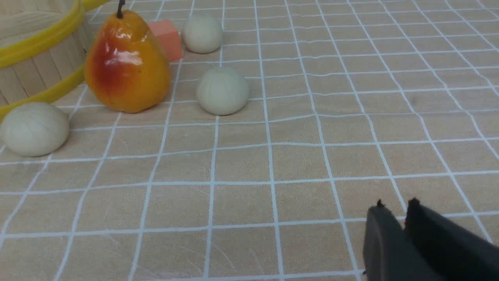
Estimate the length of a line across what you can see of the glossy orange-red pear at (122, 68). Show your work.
Actual size ≈ 8.0 cm
Edge pixels: (96, 96), (154, 36)
Size in pixels = √((154 - 96)² + (96 - 36)²) = 83 px
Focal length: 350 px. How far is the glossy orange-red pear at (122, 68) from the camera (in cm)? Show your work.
Distance = focal length · actual size / size in pixels = 350 · 8.0 / 83 = 33.7 cm
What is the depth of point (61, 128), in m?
0.316
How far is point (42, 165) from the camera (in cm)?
30.6
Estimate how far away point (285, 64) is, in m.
0.424
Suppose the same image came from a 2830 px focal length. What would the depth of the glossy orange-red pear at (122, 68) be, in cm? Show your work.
Distance = focal length · actual size / size in pixels = 2830 · 8.0 / 83 = 272.8 cm
